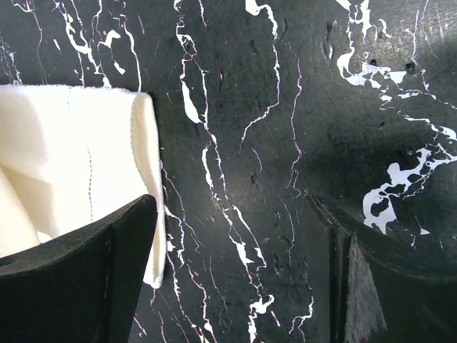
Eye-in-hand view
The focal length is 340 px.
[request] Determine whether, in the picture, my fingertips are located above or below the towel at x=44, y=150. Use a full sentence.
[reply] The fingertips appear below the towel at x=44, y=150 in the picture.
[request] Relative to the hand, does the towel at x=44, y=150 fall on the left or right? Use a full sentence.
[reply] The lateral correction needed for the towel at x=44, y=150 is to the left.
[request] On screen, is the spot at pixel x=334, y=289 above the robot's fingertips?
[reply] No.
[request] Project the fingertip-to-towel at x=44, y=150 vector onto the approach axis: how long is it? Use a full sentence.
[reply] The remaining forward travel before the fingers are even with the towel at x=44, y=150 is 114 mm.
